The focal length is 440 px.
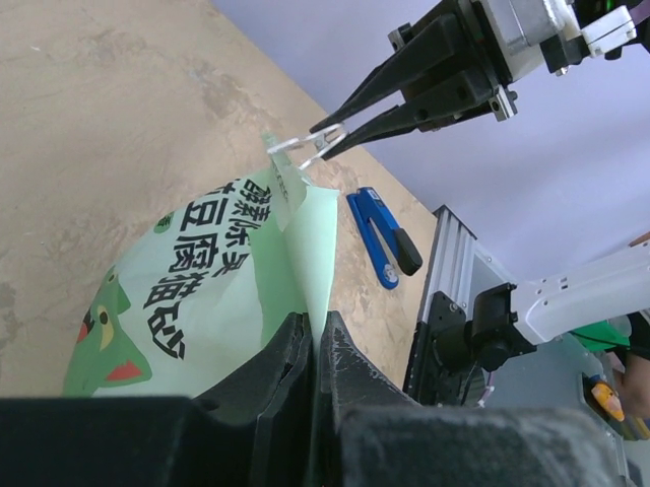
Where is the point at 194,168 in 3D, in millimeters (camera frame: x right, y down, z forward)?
(-149, -85, 504)

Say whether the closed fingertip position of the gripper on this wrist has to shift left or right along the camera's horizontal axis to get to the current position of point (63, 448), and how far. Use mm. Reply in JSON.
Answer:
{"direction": "left", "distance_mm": 17}

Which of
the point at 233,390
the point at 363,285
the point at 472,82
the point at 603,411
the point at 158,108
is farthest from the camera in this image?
the point at 603,411

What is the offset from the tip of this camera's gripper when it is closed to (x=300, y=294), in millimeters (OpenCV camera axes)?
(-6, -9, 2)

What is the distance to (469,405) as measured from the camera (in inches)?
23.96

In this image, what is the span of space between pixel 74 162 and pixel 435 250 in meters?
0.544

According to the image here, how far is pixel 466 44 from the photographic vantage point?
0.794 feet

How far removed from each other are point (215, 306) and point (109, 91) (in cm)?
40.1

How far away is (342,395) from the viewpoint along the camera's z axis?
78 mm

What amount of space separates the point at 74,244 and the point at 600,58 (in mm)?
668

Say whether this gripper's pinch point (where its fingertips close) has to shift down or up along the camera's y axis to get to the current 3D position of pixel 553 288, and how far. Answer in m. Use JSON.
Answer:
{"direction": "down", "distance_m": 0.026}

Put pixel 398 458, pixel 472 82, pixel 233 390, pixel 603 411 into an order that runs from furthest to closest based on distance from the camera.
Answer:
1. pixel 603 411
2. pixel 472 82
3. pixel 233 390
4. pixel 398 458

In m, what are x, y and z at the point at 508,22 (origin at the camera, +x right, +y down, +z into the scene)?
(0.084, -0.101, 0.195)

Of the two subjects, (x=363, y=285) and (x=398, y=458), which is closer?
(x=398, y=458)

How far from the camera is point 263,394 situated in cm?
7.8

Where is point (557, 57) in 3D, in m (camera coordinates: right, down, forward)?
(0.106, -0.085, 0.195)

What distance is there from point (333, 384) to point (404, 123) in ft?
0.768

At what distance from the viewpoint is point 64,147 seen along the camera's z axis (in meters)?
0.421

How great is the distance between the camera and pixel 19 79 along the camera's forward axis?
42.3cm

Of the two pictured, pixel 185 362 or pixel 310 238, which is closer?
pixel 310 238

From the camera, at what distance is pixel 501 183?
0.752 meters

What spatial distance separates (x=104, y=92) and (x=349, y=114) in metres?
0.316

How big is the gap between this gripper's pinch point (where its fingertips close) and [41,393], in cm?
28.8

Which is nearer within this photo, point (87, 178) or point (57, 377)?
point (57, 377)

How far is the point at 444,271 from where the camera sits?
2.385 feet

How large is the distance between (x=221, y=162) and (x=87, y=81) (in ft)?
0.524

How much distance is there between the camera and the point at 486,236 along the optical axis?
83.5 centimetres
